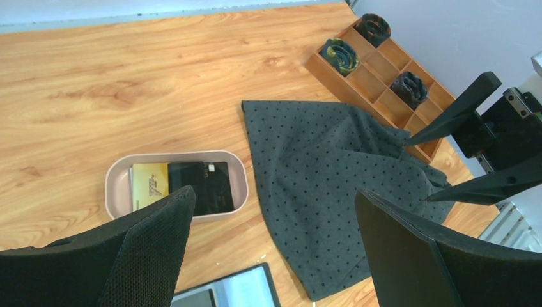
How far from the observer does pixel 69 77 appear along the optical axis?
1.432 ft

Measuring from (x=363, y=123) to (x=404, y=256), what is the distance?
20.55 inches

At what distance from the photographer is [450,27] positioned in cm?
68.2

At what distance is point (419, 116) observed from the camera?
68.2 centimetres

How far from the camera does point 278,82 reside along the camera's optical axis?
0.59 meters

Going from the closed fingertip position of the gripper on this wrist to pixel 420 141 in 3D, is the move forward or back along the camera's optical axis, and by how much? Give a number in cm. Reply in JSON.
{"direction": "forward", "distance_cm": 20.2}

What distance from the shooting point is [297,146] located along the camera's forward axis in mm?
529

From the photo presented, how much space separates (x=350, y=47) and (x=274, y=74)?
193 mm

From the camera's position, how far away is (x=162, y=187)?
1.316 feet

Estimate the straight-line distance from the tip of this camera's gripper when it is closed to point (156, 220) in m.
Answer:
0.06

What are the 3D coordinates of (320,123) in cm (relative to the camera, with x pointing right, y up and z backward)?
(9.1, 6.8, -56.6)

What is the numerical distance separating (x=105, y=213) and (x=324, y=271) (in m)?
0.34

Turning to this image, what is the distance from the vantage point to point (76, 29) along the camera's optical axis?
475 mm

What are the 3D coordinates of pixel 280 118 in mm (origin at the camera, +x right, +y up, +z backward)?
(8, 70, -509)

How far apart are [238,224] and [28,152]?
30.8 cm

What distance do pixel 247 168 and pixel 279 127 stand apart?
0.09 m

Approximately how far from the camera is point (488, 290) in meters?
0.06

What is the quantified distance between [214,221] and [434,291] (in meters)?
0.38

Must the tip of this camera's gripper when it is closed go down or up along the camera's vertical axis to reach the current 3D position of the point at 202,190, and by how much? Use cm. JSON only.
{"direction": "down", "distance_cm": 3.4}

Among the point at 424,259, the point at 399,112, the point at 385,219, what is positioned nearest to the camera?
the point at 424,259

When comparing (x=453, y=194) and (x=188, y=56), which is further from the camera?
(x=188, y=56)

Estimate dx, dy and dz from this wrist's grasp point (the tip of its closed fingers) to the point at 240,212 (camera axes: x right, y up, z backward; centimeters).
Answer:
(-5.7, -7.2, -29.5)

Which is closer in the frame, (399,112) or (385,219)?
(385,219)

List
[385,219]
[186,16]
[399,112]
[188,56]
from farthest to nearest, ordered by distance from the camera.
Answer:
[399,112] > [186,16] > [188,56] > [385,219]

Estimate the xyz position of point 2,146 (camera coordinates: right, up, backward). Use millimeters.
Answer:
(-366, 14, -367)

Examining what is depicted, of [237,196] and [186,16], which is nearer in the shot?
[237,196]

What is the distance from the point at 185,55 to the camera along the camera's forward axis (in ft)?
1.75
